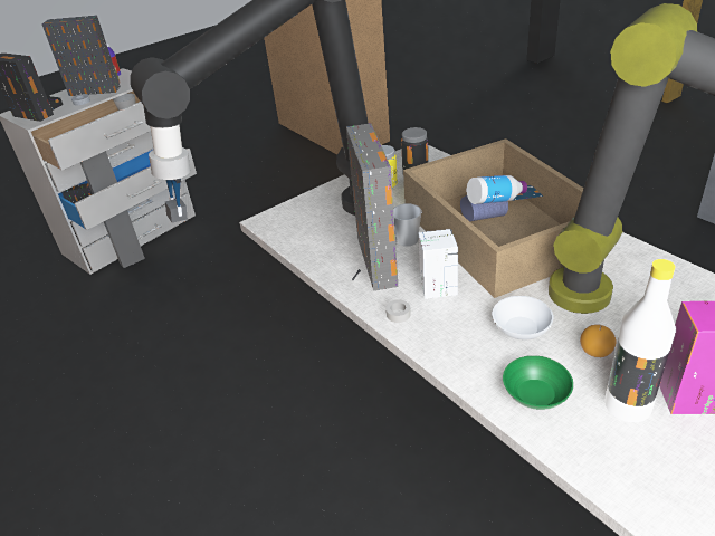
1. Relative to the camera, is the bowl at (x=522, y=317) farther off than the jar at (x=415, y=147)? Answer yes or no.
No.
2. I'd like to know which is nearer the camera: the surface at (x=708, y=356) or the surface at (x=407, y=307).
The surface at (x=708, y=356).
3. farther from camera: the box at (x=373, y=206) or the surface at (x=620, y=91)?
The box at (x=373, y=206).
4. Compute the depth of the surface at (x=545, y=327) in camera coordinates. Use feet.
About 4.0 feet.
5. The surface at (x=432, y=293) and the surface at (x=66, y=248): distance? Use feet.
About 6.4 feet.
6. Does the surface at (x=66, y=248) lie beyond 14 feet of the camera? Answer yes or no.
No.
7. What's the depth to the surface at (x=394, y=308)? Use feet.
About 4.4 feet.
